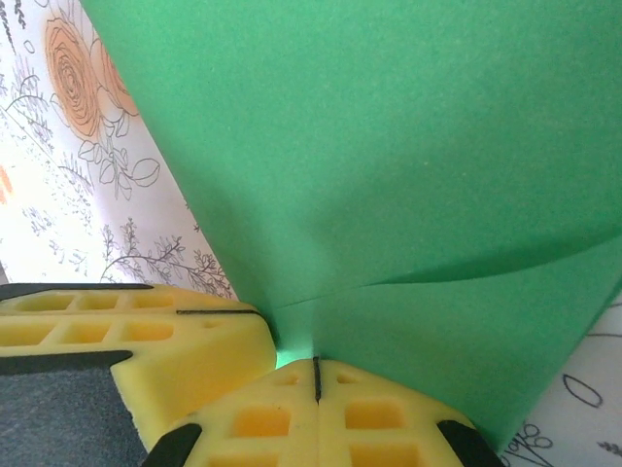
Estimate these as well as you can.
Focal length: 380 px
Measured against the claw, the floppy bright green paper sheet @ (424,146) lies right.
